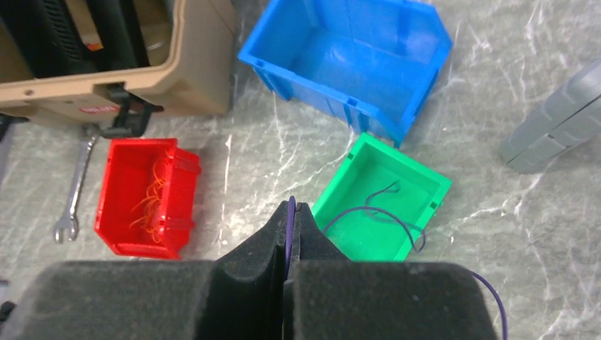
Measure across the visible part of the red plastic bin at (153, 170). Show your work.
True size ~ 13.3 cm
Edge pixels: (101, 191), (192, 202)
Size in pixels = sqrt((192 - 101)**2 + (202 - 191)**2) = 92 px
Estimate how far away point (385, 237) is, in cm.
42.3
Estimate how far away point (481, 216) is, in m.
0.403
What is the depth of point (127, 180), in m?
0.494
